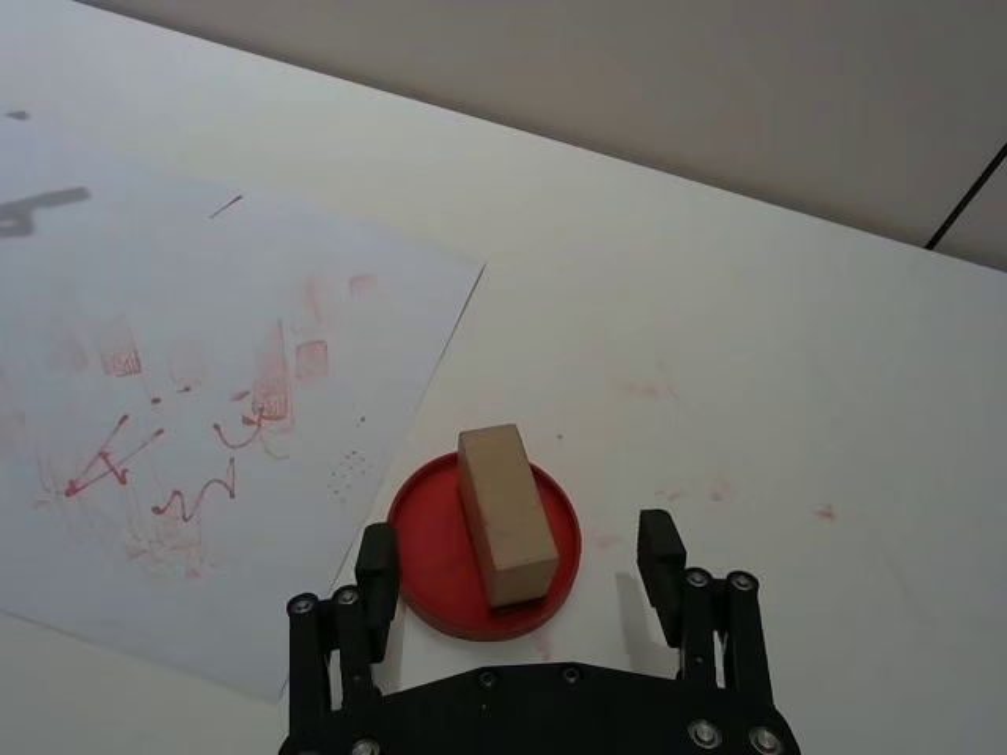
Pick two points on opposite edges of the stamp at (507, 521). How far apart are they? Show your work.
Real size ≈ 5.6 cm
Edge pixels: (482, 428), (529, 599)
Size in pixels = √((529 - 482)² + (599 - 428)²) = 177 px
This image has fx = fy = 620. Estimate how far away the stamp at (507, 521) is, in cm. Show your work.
Distance = focal length · real size / size in pixels = 620 · 5.6 / 177 = 19.6 cm
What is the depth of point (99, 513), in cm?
20.9
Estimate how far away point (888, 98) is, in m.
0.338
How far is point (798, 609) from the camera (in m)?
0.223
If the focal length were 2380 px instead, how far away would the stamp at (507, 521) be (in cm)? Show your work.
Distance = focal length · real size / size in pixels = 2380 · 5.6 / 177 = 75.3 cm
